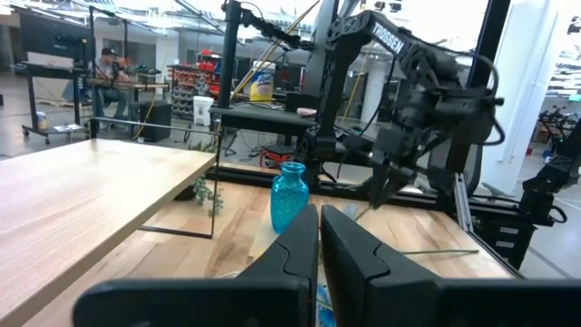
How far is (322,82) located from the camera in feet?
2.279

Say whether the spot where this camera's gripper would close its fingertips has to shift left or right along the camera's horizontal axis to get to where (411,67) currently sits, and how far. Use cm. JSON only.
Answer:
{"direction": "right", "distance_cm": 17.3}

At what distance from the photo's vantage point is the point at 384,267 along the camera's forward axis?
0.203 feet

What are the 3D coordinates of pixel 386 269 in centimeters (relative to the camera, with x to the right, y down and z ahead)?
(2.0, 2.2, 6.1)

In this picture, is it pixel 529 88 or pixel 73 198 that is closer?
pixel 73 198

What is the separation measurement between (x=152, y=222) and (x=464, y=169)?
2.282ft

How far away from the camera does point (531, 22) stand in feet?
9.240

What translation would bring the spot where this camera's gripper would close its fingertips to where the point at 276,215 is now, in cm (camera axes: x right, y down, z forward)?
(-4.0, 6.9, 41.4)

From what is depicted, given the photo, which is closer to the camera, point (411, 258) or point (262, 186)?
point (411, 258)

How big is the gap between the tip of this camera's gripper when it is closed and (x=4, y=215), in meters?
0.259

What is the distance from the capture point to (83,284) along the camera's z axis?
14.08 inches

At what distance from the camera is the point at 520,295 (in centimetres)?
3.5

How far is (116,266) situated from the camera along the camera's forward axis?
398mm

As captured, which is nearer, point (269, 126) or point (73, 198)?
point (73, 198)

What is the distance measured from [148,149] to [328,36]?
44.9cm

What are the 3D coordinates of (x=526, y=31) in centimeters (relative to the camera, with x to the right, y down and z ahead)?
(228.1, -132.0, 284.6)

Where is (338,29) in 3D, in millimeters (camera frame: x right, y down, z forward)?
(96, -291, 623)

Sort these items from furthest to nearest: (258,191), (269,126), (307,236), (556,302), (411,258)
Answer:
(269,126)
(258,191)
(411,258)
(307,236)
(556,302)

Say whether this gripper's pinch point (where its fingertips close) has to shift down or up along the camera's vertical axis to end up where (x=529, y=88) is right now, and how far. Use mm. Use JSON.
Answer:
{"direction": "up", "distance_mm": 790}

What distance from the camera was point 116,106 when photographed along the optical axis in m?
3.411

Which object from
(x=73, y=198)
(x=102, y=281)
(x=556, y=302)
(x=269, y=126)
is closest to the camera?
(x=556, y=302)

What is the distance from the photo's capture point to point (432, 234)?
61.2 centimetres

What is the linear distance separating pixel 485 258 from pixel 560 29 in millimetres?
3413

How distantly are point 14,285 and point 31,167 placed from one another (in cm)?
20.9

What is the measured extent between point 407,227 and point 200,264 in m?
0.432

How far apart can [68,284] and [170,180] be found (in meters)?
0.171

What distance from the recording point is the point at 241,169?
2.672ft
